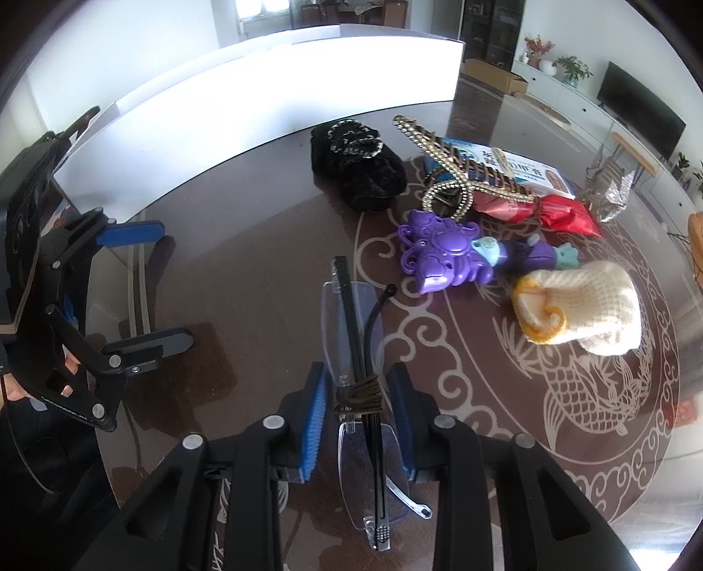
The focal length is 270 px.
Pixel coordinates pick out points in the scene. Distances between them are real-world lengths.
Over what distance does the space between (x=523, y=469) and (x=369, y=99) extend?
0.345m

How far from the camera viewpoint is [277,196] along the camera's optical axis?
0.193 m

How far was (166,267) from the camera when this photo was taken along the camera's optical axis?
0.542 ft

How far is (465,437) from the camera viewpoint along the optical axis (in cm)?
6.7

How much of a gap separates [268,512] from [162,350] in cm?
11.3

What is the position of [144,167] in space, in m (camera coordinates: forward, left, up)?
(0.168, 0.195, 0.124)

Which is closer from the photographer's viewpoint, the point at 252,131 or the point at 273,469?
the point at 273,469

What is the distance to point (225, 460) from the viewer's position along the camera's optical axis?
2.46 inches

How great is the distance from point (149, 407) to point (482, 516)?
0.172m

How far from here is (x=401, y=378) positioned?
10.4cm

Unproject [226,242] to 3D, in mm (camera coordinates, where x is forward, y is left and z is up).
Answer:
(173, 92, 42)

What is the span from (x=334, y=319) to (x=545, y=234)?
18.0cm

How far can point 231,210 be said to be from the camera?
0.618ft

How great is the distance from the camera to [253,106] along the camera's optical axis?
192mm

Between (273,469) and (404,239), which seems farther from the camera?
(404,239)

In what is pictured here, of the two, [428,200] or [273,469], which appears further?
[428,200]

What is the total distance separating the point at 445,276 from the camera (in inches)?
5.39

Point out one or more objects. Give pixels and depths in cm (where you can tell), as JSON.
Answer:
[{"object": "red packet", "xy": [559, 210], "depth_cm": 15.4}, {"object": "blue-and-white booklet", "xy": [527, 168], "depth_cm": 18.1}, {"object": "rhinestone hair clip", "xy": [448, 162], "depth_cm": 13.6}, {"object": "cream knitted pouch", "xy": [579, 307], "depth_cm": 11.3}, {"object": "crinkled silver wrapper", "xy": [611, 185]}, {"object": "purple plastic toy", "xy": [443, 255], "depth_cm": 14.0}]
